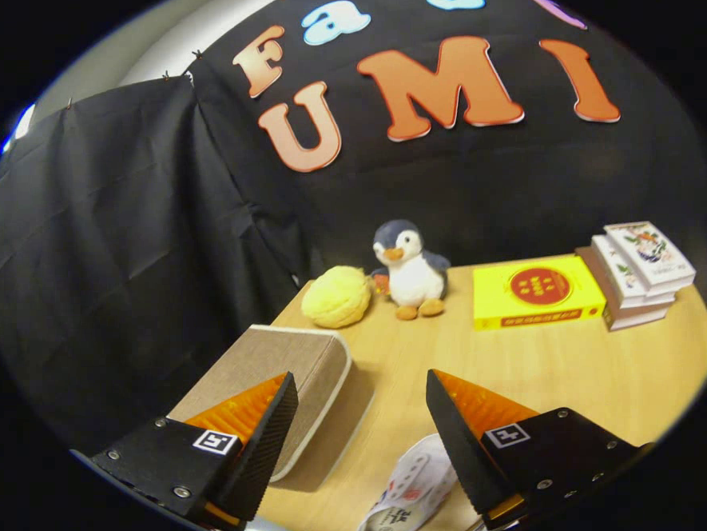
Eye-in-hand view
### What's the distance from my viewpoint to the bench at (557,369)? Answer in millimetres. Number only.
291

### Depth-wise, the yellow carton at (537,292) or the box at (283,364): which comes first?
box

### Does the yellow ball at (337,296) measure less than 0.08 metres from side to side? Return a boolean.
False

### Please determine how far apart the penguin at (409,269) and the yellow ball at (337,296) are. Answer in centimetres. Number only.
16.4

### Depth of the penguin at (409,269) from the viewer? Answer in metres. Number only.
0.525

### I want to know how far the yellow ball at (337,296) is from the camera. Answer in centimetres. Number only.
55.5

